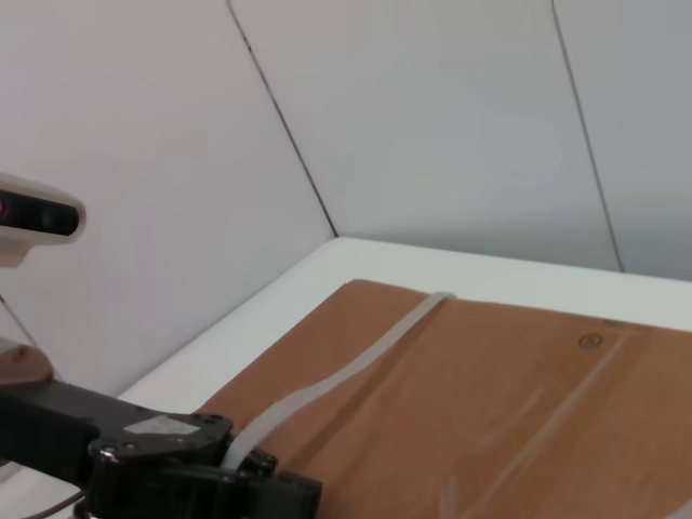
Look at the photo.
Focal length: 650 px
Input: How far is the carton at 519,411 from me, looking through this camera? Reply in plain English.
Output: It's about 282 mm away.
Input: From where the camera stands, is the spot at pixel 461,325 or the spot at pixel 557,495 closer? Reply in plain English.
Output: the spot at pixel 557,495
Input: What distance is the spot at pixel 183,224 from the camera at? Reply in plain English.
Output: The spot at pixel 183,224 sits about 814 mm away.
